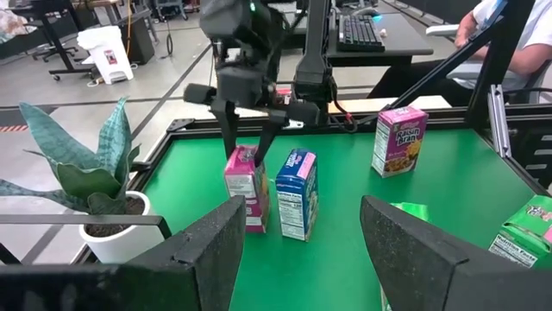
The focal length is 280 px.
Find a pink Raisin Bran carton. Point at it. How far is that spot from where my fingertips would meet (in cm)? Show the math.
Where the fingertips would meet: pixel (304, 207), depth ≈ 11.0 cm
Pink Raisin Bran carton: pixel (401, 122), depth ≈ 46.5 cm
Ahead = object depth - fingertip depth = 46.5 - 11.0 = 35.5 cm
Right of the fingertips ≈ 19.5 cm
Down from the fingertips ≈ -7.9 cm
Distance = √(ahead² + right² + down²) = √(35.5² + 19.5² + (-7.9)²) = 41.3 cm
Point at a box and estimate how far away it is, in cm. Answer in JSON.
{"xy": [297, 175], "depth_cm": 36.5}
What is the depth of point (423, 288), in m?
0.068
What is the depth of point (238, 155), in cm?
40.0
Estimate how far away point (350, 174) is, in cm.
54.9
